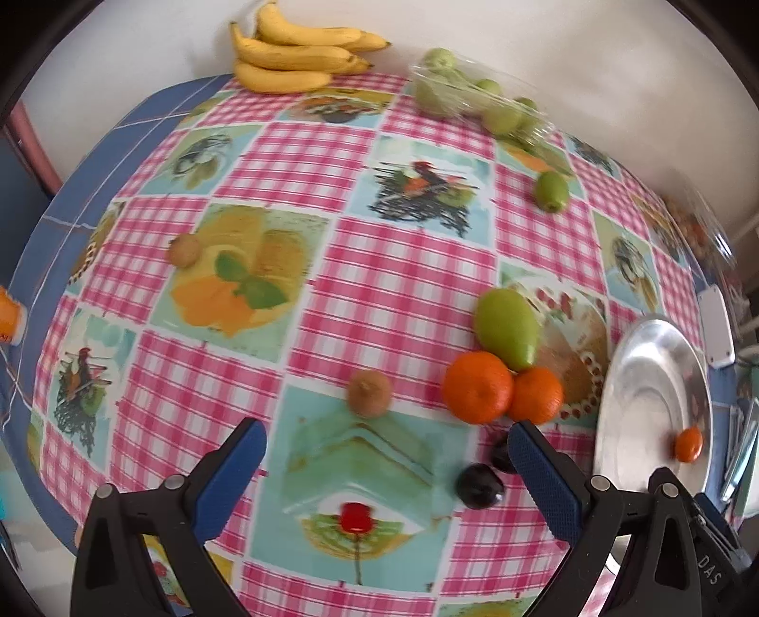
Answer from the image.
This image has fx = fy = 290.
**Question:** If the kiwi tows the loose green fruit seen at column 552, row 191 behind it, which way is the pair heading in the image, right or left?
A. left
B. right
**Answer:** A

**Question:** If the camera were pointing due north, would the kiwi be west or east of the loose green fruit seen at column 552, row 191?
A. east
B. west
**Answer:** B

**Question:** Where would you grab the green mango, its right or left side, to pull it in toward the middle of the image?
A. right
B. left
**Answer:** B

